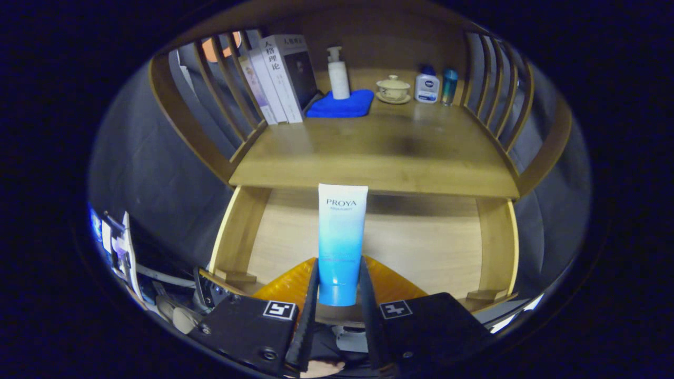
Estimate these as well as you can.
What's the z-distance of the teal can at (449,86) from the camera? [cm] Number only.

28.7

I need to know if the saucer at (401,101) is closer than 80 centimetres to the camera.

Yes.

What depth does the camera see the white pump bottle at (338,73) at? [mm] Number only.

313

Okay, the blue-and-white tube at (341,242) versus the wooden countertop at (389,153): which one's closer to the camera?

blue-and-white tube

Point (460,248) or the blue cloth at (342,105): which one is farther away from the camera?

blue cloth at (342,105)

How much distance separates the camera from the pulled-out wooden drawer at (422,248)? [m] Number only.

0.273

